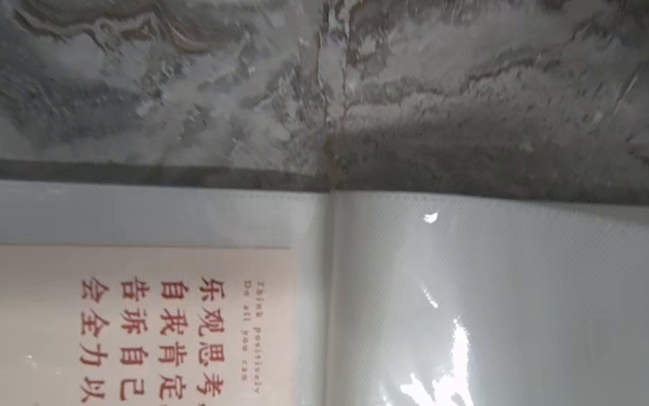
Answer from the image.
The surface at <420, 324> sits 7.6 in from the camera.
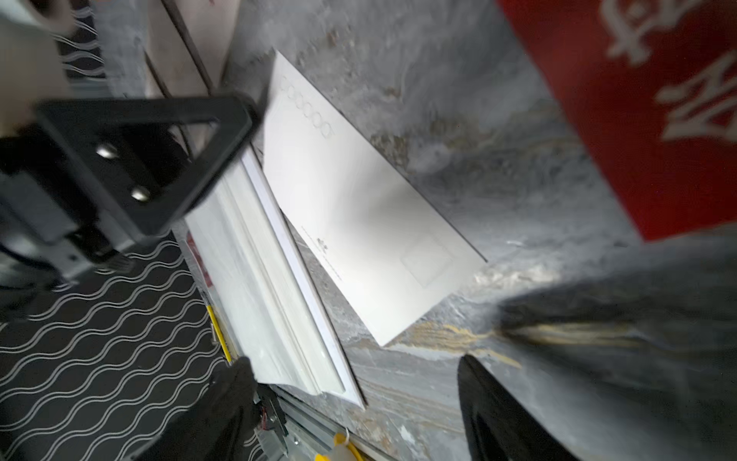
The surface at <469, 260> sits 4.0 in from the camera.
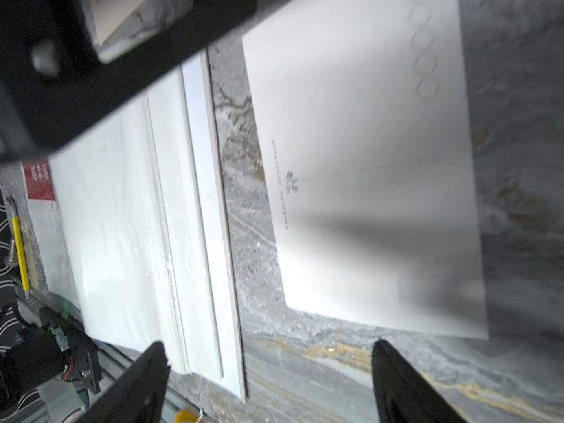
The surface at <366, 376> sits 5.5 in from the camera.
